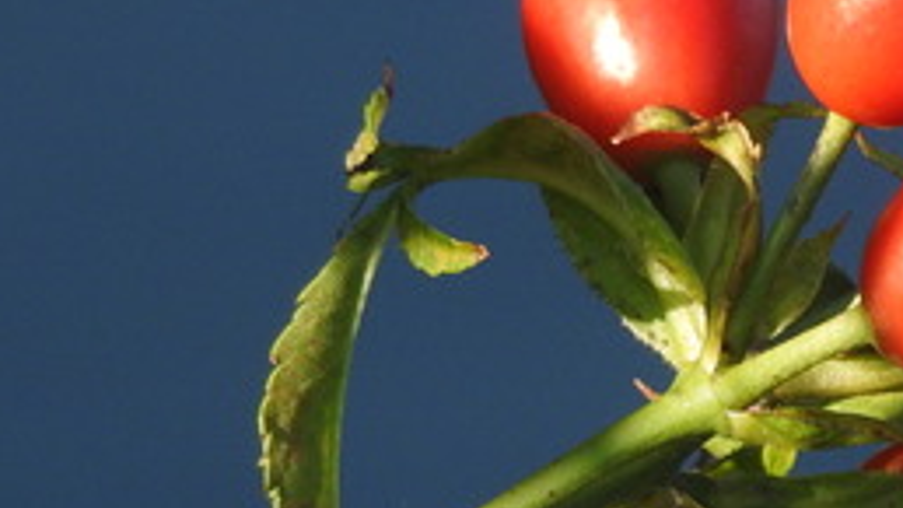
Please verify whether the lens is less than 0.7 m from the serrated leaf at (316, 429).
Yes

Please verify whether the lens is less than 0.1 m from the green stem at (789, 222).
No

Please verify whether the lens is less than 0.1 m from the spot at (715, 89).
No

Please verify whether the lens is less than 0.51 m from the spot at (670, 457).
Yes

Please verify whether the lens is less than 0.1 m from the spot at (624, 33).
No

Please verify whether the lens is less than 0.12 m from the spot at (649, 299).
No

